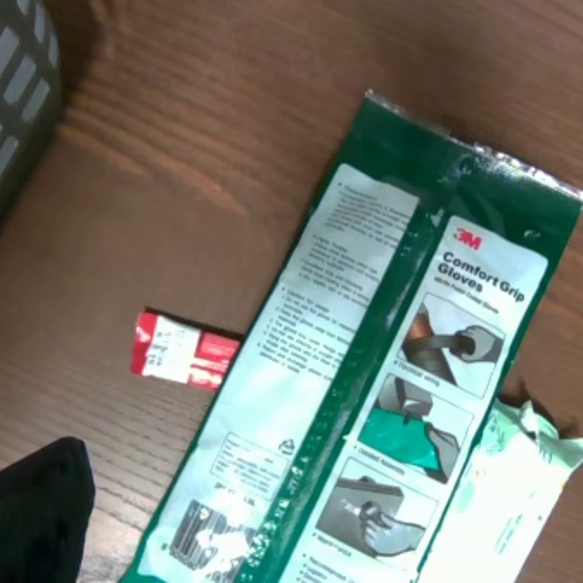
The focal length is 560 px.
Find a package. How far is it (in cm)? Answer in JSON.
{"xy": [334, 442], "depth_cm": 28.7}
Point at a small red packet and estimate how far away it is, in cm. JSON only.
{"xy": [182, 352], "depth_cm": 30.9}
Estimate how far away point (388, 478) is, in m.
0.287
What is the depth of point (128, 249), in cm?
31.5
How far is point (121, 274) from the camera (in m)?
0.313
